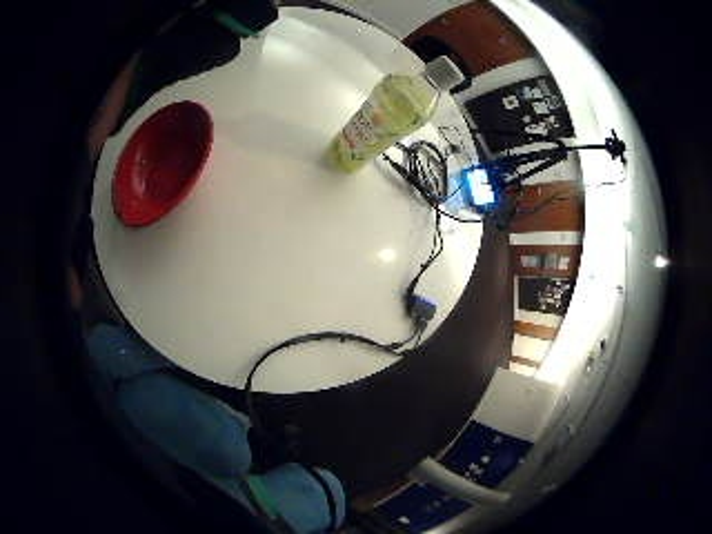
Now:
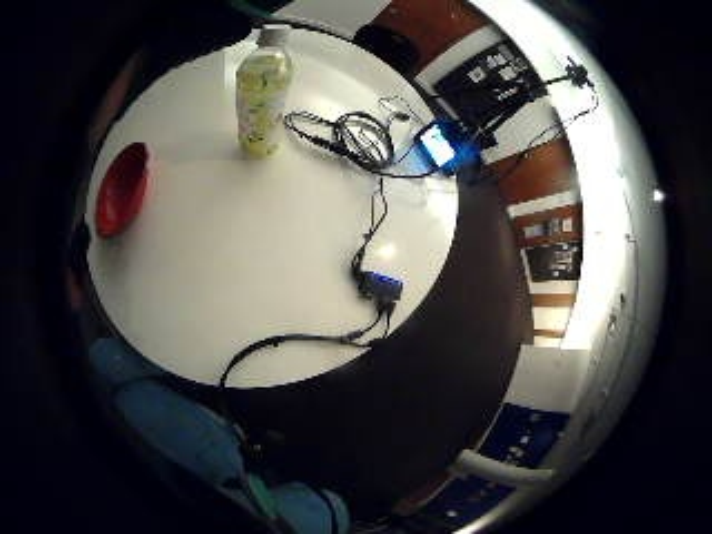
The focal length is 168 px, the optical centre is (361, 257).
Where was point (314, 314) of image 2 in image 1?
[373, 328]
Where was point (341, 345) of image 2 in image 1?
[385, 352]
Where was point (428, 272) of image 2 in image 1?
[451, 297]
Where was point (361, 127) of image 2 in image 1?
[428, 159]
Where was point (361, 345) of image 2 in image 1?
[397, 354]
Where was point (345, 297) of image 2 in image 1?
[393, 313]
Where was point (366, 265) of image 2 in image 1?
[416, 290]
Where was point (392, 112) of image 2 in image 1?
[449, 144]
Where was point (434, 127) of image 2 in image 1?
[483, 171]
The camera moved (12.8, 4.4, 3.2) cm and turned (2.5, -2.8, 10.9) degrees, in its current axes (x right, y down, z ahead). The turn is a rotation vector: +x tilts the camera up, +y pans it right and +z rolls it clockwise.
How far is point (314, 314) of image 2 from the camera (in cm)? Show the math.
In image 1: (373, 328)
Lens distortion: small
Without the rotation = (373, 328) rotated by (-2.5, 2.8, -10.9) degrees = (396, 333)
Parallax in x = 396 − 314 = 82 px
Pixels from centre = 396 − 361 = 35 px
Depth = (focal length × move right − pixels from centre × move ahead) ÷ parallax = (168 × 12.8 − 35 × 3.2) ÷ 82 = (2150.4 − 112) ÷ 82 = 2038.4 ÷ 82 = 24.9 cm
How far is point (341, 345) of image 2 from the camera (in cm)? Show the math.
In image 1: (385, 352)
Lens distortion: too large to triangulate
Depth by eye ≈ 25.0 cm
